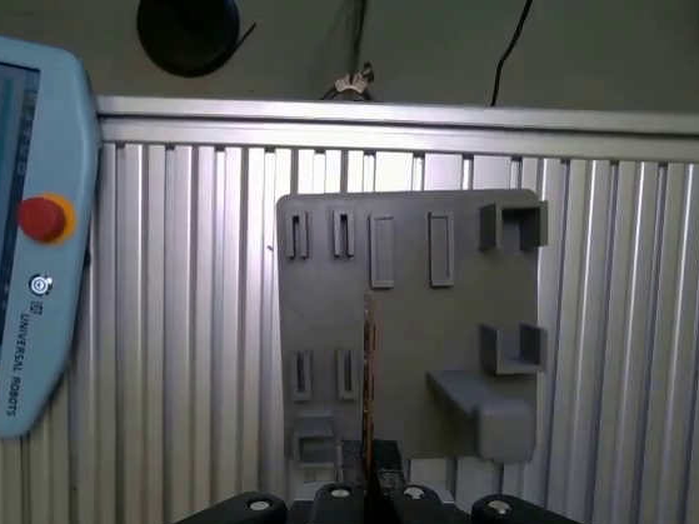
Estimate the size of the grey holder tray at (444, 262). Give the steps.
Actual size ≈ 21.4 cm
Edges: (411, 193), (417, 457)
Apparent size = √((417 - 411)² + (457 - 193)²) = 264 px
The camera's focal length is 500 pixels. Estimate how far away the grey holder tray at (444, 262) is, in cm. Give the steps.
Depth = focal length × actual size / apparent size = 500 × 21.4 / 264 = 40.5 cm
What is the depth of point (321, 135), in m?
0.390
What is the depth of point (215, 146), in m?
0.392
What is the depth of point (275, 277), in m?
0.398
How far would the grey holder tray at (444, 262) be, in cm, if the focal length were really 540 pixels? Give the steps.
Depth = focal length × actual size / apparent size = 540 × 21.4 / 264 = 43.8 cm
